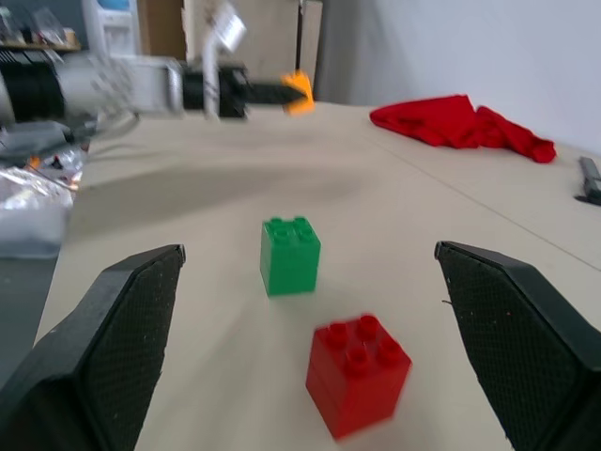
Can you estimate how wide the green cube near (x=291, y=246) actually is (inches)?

I'd estimate 1.6 in.

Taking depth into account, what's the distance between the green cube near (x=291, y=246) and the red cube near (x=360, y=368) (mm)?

Approximately 96 mm.

